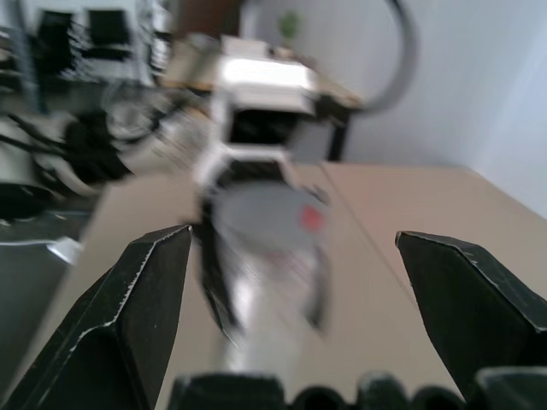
the surface at (312, 205)/the surface at (30, 119) farther from lens	surface at (30, 119)
the surface at (89, 172)/the surface at (291, 116) farther from lens	surface at (89, 172)
the surface at (260, 263)/the surface at (92, 335) farther from lens	surface at (260, 263)
sensor-to-surface at (18, 202) distance (m)	0.281
3D dist the surface at (18, 202) to the surface at (260, 263) (m)	0.254
the surface at (92, 335) to the surface at (291, 116) straight line (m)	0.142
